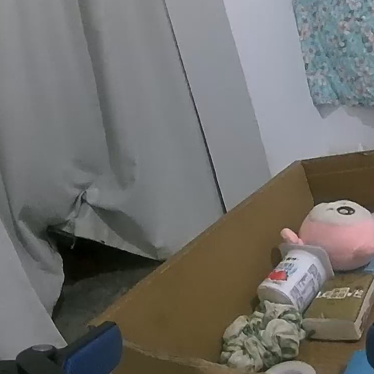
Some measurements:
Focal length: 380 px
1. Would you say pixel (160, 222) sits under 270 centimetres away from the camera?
Yes.
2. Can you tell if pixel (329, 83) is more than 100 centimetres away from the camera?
Yes.
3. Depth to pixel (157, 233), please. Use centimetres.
152.9 centimetres.
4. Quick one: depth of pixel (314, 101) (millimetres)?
1711 millimetres.
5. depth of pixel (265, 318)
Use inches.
12.4 inches.
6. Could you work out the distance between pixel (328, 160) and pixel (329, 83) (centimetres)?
131.5 centimetres.
